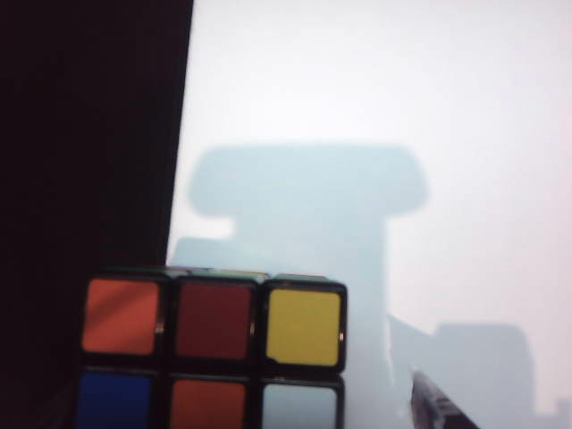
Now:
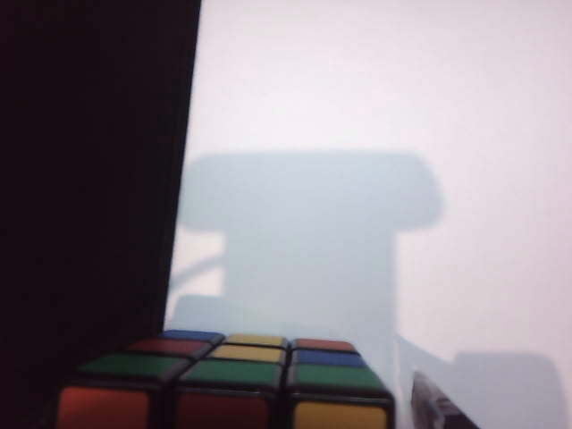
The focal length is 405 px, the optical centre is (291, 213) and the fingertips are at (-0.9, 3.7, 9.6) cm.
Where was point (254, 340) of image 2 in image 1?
[243, 270]
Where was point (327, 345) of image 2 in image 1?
[305, 276]
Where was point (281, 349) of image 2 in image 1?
[264, 274]
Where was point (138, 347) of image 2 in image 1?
[147, 266]
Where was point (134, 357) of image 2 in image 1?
[144, 269]
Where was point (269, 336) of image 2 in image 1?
[256, 270]
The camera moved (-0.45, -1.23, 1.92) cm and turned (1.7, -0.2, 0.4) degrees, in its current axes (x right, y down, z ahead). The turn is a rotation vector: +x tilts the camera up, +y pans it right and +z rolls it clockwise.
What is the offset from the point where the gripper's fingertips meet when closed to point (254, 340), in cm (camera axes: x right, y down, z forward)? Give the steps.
Same point in image 1: (243, 270)
Lens distortion: small
Corrected for the turn = (243, 270) rotated by (-1.7, 0.2, -0.4) degrees = (245, 283)
Parallax in y = 283 - 340 = -57 px
Pixels from centre = 283 - 213 = 70 px
Depth = (focal length × move down - pixels from centre × move ahead) / parallax = (405 × (-1.23) - 70 × 1.92) / (-57) = (-498.15 - 134.4) / (-57) = -632.55 / (-57) = 11.1 cm
Right of the camera = (x - centre x) × depth / focal length = (254 - 291) × 11.1 / 405 = -1.0 cm
Down from the camera = (y - centre y) × depth / focal length = (340 - 213) × 11.1 / 405 = 3.5 cm
From the fingertips = (right, down, depth) - fingertips = (-1.0, 3.5, 11.1) - (-0.9, 3.7, 9.6) = (-0.1, -0.2, 1.5) cm
Would the fingertips close on that exact spot? maybe
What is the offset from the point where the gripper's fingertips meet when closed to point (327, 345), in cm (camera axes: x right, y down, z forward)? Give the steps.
Same point in image 1: (305, 276)
Lens distortion: small
Corrected for the turn = (305, 276) rotated by (-1.7, 0.2, -0.4) degrees = (307, 288)
Parallax in y = 288 - 345 = -57 px
Pixels from centre = 288 - 213 = 75 px
Depth = (focal length × move down - pixels from centre × move ahead) / parallax = (405 × (-1.23) - 75 × 1.92) / (-57) = (-498.15 - 144) / (-57) = -642.15 / (-57) = 11.3 cm
Right of the camera = (x - centre x) × depth / focal length = (327 - 291) × 11.3 / 405 = 1.0 cm
Down from the camera = (y - centre y) × depth / focal length = (345 - 213) × 11.3 / 405 = 3.7 cm
From the fingertips = (right, down, depth) - fingertips = (1.0, 3.7, 11.3) - (-0.9, 3.7, 9.6) = (1.9, 0.0, 1.7) cm
Would the fingertips close on that exact spot? no
